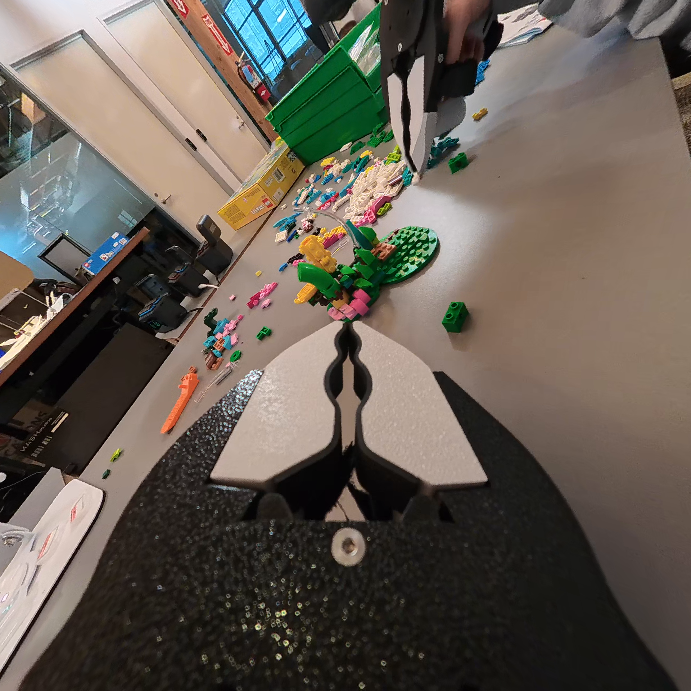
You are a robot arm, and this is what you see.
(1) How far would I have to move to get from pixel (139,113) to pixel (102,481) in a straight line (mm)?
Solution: 4825 mm or so.
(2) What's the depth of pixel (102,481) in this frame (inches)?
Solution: 13.6 in.
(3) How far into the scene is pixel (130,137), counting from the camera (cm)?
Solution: Roughly 340.3 cm.
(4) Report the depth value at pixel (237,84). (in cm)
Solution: The camera is 299.8 cm from pixel (237,84).
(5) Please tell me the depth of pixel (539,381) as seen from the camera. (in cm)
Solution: 13.2 cm or so.
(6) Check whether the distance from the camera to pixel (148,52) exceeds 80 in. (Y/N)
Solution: Y
